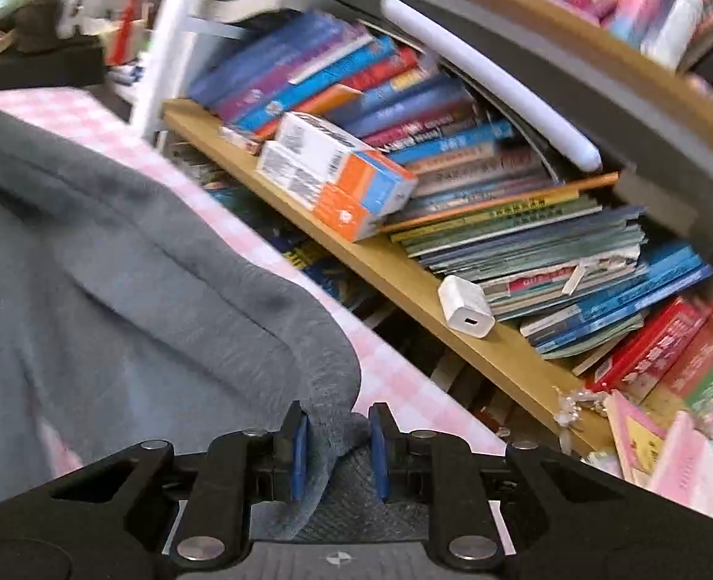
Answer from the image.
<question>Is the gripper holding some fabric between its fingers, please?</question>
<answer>Yes, grey fabric is pinched between the gripper's fingers.</answer>
<question>How far does the camera sit from pixel 22,90 (centimetres)?</question>
<answer>52.3 centimetres.</answer>
<question>How far off is the white charger located at 467,315 from whoever took this picture (centimetres)?</question>
<answer>40.3 centimetres.</answer>
<question>Does the camera see pixel 476,472 from a shorter distance than pixel 470,311? Reply YES or NO.</question>
<answer>YES.</answer>
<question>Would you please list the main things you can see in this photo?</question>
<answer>I can see a black gripper, a grey garment, a pink-and-white checked cloth, and a wooden shelf with books, small boxes, a white charger and a rolled-up white tube.</answer>
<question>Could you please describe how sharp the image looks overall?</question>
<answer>Slightly soft and grainy</answer>
